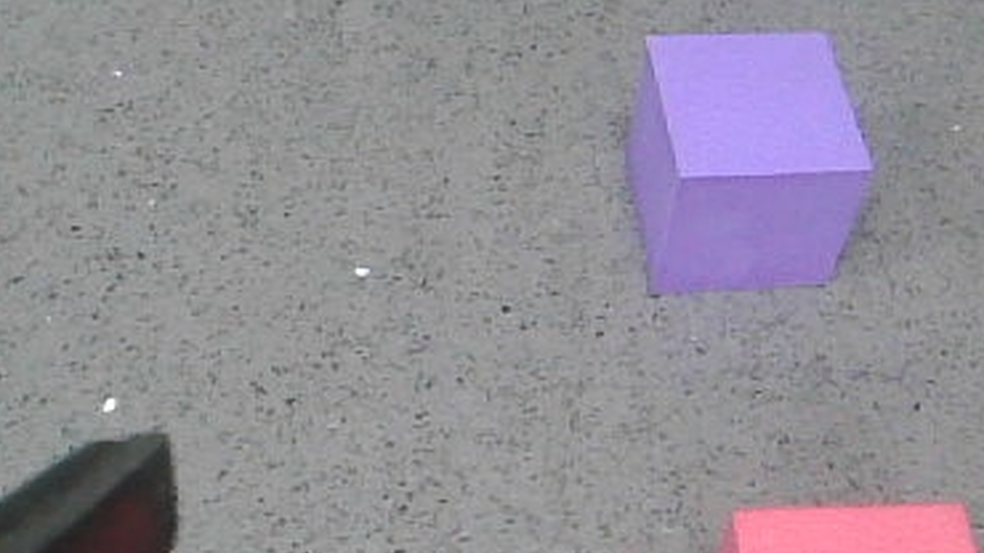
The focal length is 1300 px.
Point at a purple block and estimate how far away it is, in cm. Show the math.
Position in the image: (748, 160)
Edges: (747, 36), (752, 289)
Span in pixels = √((752 - 747)² + (289 - 36)²) = 253 px
True span ≈ 8.3 cm
Depth = focal length · true span / span in pixels = 1300 · 8.3 / 253 = 42.6 cm
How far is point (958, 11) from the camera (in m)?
0.535
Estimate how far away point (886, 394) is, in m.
0.412
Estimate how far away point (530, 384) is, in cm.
40.2
